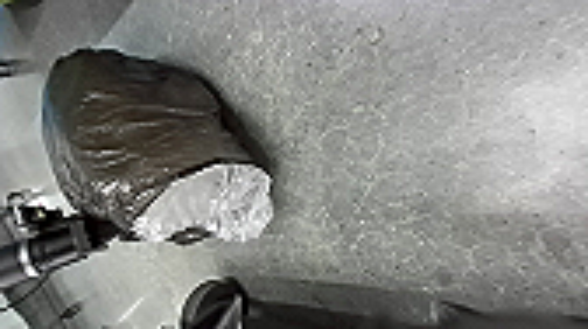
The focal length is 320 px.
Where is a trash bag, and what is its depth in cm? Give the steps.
Pixel: (138, 138)
Opposite edges: (47, 145), (243, 145)
Span in pixels = 243 − 47 = 196 px
Physical span ≈ 25.4 cm
Distance from the camera = focal length × physical span / span in pixels = 320 × 25.4 / 196 = 41.5 cm
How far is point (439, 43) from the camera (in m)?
0.303
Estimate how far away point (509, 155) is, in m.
0.304
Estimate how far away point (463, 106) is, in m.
0.311
